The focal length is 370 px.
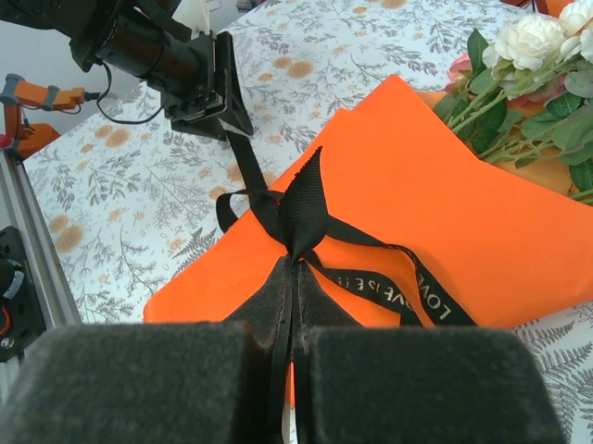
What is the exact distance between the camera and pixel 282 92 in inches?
21.08

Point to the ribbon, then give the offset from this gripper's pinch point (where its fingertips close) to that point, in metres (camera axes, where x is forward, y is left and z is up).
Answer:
[302,200], offset (-0.012, -0.003, 0.027)

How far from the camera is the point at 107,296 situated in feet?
1.363

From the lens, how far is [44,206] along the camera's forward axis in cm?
52.8

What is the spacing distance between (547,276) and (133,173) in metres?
0.503

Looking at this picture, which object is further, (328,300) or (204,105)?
(204,105)

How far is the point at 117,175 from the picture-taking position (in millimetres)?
526

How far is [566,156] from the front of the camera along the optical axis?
0.323 meters

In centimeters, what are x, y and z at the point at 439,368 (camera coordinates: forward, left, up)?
(3.1, -1.2, -1.3)

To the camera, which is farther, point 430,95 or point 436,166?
point 430,95

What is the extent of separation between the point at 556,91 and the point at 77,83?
2.367 feet

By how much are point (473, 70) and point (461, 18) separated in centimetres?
19.1

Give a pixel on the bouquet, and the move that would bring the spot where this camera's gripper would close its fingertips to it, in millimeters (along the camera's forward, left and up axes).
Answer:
[446,222], offset (167, -130, 17)

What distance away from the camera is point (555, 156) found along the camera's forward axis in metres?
0.315

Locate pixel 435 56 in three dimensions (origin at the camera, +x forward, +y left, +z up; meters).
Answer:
(0.497, -0.188, 0.225)

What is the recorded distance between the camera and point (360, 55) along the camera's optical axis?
21.16 inches

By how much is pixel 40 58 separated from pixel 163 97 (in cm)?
33.9

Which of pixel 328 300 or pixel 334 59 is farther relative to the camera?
pixel 334 59

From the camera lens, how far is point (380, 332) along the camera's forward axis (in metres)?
0.034
